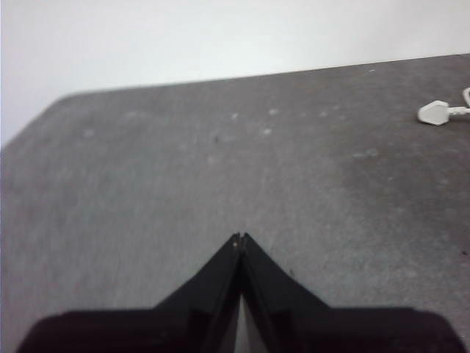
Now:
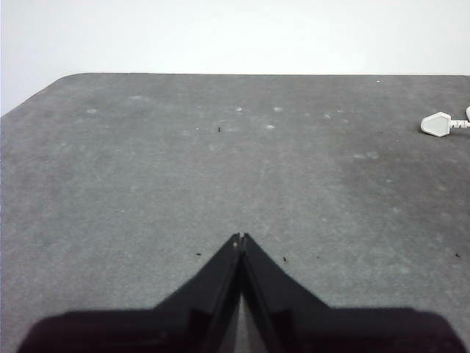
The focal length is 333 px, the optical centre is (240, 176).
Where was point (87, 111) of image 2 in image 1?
[84, 133]
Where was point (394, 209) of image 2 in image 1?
[398, 208]
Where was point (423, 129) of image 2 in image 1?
[421, 119]
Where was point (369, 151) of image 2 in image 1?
[369, 148]
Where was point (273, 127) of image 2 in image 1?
[270, 132]
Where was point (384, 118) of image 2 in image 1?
[381, 110]
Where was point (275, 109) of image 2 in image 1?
[271, 111]
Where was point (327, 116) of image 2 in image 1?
[324, 114]
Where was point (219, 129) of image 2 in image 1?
[216, 139]
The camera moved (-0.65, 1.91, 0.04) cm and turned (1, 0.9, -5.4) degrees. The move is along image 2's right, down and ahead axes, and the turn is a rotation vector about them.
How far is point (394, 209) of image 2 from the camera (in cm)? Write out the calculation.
In image 1: (398, 208)
Lens distortion: small
With the camera's turn undone = (398, 208) rotated by (-1, -0.9, 5.4) degrees = (388, 228)
Shift in y = 228 - 209 = 19 px
Pixels from centre = 228 - 176 = 52 px
Depth = (focal length × move down - pixels from centre × move ahead) / shift = (333 × 1.91 - 52 × 0.04) / 19 = (636.03 - 2.08) / 19 = 633.95 / 19 = 33.4 cm
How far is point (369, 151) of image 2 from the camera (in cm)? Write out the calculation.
In image 1: (369, 148)
Lens distortion: small
With the camera's turn undone = (369, 148) rotated by (-1, -0.9, 5.4) degrees = (365, 166)
Shift in y = 166 - 151 = 15 px
Pixels from centre = 166 - 176 = -10 px
Depth = (focal length × move down - pixels from centre × move ahead) / shift = (333 × 1.91 - (-10) × 0.04) / 15 = (636.03 - (-0.4)) / 15 = 636.43 / 15 = 42.4 cm
